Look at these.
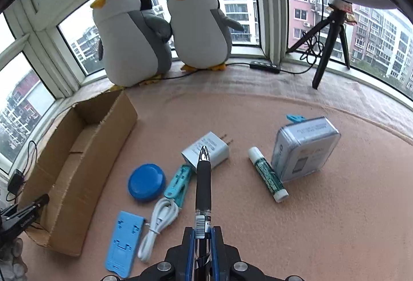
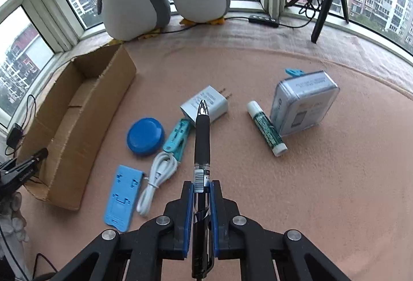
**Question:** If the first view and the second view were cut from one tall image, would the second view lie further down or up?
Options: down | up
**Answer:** down

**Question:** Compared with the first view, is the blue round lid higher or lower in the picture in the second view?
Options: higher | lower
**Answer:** higher

